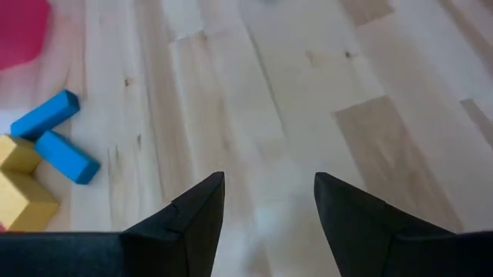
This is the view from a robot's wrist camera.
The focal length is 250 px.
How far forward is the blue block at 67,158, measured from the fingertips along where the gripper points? 128 mm or so.
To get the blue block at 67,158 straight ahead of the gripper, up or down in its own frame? In the end effector's frame, the vertical direction toward the blue block at 67,158 is down.
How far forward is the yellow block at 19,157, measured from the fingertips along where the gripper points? 134 mm or so.
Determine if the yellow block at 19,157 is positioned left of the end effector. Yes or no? yes
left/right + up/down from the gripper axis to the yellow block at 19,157 You'd move 245 mm to the left and 47 mm down.
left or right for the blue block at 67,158 Left, as far as I can tell.
